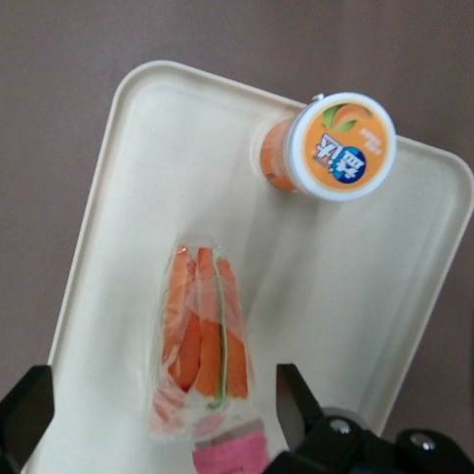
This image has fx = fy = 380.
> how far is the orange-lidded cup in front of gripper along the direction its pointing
4.6 centimetres
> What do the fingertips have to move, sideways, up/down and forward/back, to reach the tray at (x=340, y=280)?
Right by 12.1 centimetres, up by 0.4 centimetres, forward by 13.4 centimetres
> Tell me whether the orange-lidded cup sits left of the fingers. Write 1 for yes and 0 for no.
0
